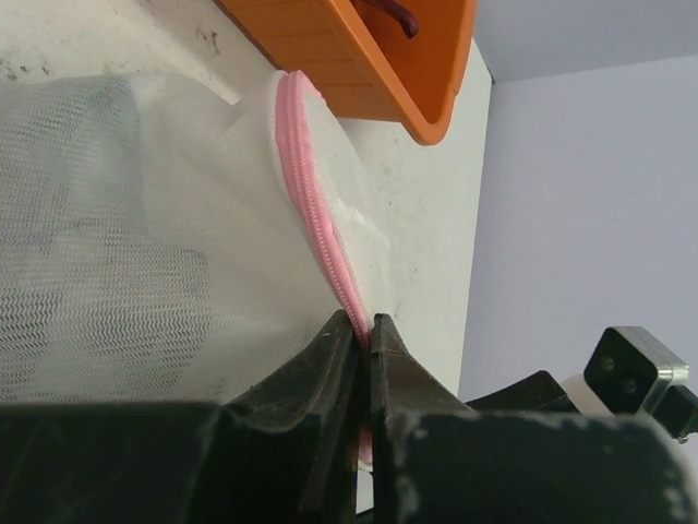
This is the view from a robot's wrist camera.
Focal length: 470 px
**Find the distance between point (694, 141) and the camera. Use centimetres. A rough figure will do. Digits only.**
71

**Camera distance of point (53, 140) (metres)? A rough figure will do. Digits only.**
0.21

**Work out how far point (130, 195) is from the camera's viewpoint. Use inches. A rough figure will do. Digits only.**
8

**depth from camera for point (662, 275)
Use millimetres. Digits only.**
686

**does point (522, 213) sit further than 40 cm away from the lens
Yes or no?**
Yes

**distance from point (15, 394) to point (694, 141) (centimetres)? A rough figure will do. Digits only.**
89

